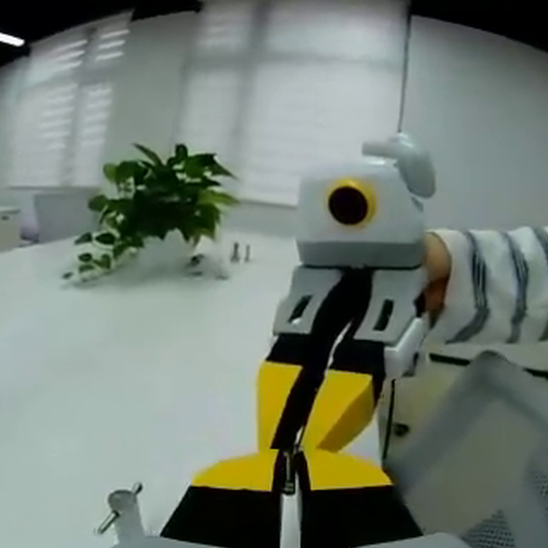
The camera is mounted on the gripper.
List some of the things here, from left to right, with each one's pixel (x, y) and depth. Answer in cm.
- white window blind: [65, 101]; 272.6 cm
- green potted plant: [154, 198]; 86.8 cm

